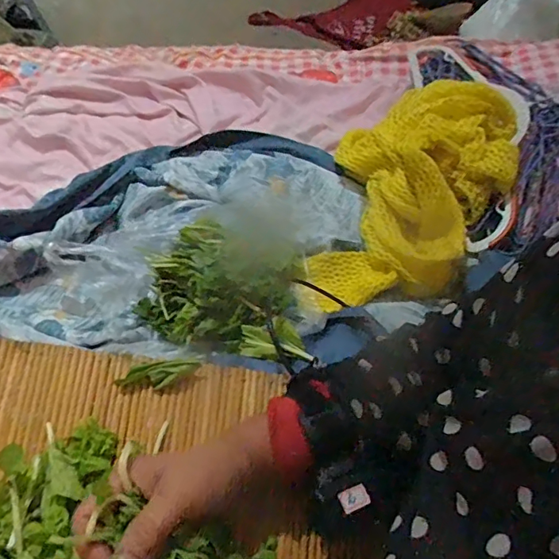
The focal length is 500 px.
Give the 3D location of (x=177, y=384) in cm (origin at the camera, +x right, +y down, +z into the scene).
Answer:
(-8.9, 9.2, 43.8)

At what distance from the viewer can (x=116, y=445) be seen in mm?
402

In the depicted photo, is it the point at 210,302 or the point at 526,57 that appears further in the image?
the point at 526,57

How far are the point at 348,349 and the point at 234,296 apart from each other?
13.6 cm

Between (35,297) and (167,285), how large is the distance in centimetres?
20.0

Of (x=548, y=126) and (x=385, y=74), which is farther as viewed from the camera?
(x=385, y=74)

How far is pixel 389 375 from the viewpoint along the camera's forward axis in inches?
15.39

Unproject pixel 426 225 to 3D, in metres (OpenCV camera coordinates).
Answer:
(0.186, -0.069, 0.637)

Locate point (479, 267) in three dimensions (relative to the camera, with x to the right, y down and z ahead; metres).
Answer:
(0.242, -0.015, 0.610)

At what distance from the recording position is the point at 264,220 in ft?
2.138

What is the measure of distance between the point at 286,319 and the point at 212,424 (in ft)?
0.533

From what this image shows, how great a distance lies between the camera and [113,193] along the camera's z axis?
0.725 m

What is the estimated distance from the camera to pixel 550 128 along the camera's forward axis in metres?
0.714

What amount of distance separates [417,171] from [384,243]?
0.099 metres

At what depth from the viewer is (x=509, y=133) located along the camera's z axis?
687 millimetres

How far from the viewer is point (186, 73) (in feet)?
2.947

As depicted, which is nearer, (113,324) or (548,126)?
(113,324)

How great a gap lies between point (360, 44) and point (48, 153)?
1603 mm

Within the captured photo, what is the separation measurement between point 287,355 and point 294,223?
7.80 inches

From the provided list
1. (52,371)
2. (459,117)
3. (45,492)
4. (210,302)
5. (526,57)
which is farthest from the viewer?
(526,57)

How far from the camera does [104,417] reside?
413mm

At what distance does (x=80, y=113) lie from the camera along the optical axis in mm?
856

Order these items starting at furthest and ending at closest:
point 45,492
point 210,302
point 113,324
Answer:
point 113,324 → point 210,302 → point 45,492
